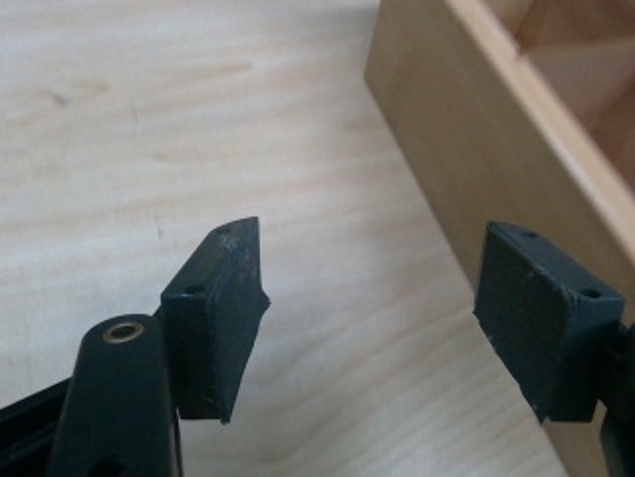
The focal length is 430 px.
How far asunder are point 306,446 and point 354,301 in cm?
5.5

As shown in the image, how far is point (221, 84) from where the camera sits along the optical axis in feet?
0.73

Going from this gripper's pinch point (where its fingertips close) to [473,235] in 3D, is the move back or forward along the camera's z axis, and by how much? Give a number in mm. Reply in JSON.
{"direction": "forward", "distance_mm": 55}

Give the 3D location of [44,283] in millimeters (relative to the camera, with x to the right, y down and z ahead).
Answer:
(-102, 17, 163)

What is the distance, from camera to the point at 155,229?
0.18 meters

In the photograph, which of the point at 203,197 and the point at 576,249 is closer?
the point at 576,249

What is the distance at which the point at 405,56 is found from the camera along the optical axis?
0.607ft

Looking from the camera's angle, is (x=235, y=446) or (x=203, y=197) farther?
(x=203, y=197)

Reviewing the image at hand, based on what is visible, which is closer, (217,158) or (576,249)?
(576,249)

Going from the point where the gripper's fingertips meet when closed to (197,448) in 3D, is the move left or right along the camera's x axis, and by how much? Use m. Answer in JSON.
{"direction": "left", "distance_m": 0.053}

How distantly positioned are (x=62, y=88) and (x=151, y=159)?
2.55 inches

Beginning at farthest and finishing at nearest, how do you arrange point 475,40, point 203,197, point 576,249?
point 203,197 > point 475,40 > point 576,249

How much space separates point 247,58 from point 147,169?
8.7cm

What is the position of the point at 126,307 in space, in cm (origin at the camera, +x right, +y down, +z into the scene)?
(-7.1, 2.5, 16.1)

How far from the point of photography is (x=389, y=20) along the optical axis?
0.19 meters

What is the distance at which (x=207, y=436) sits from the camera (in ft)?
0.47

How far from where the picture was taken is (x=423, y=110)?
18.1cm

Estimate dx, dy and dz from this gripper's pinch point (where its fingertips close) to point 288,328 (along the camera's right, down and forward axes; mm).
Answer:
(-25, 27, 50)

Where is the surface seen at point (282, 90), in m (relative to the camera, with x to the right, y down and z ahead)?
(-0.018, -0.077, 0.224)

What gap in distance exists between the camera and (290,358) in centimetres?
15.7

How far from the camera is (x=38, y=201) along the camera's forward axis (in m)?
0.18

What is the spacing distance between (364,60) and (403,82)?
0.197 feet

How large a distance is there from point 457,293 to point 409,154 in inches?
2.70

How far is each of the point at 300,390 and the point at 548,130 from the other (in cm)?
11.5

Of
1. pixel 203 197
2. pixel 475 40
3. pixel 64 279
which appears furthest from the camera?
pixel 203 197

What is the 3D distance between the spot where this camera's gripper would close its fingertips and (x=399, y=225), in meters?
0.08

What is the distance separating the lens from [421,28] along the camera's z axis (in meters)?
0.17
